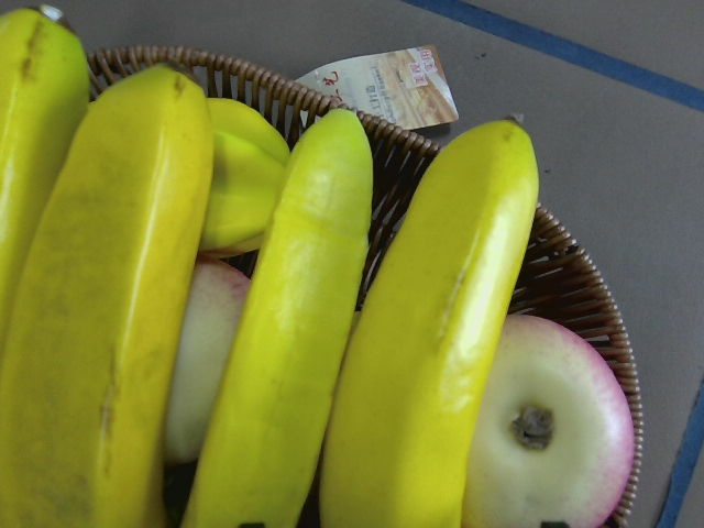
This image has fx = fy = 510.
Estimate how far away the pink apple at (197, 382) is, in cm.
15.9
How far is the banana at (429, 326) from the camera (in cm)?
14.7
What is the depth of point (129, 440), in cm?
13.0
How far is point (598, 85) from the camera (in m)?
0.248
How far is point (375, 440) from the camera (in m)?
0.135
